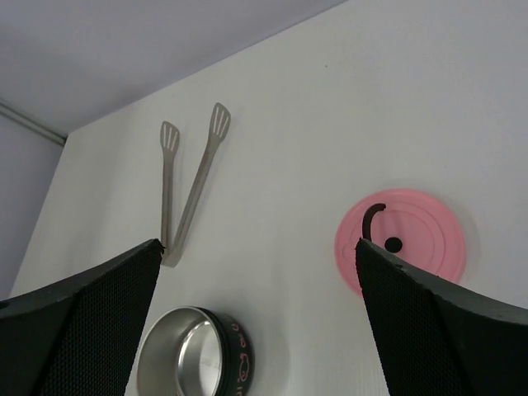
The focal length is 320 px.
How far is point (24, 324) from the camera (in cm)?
6.4
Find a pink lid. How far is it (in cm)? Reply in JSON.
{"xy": [415, 218], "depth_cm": 31.8}
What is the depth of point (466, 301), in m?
0.081
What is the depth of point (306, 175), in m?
0.419
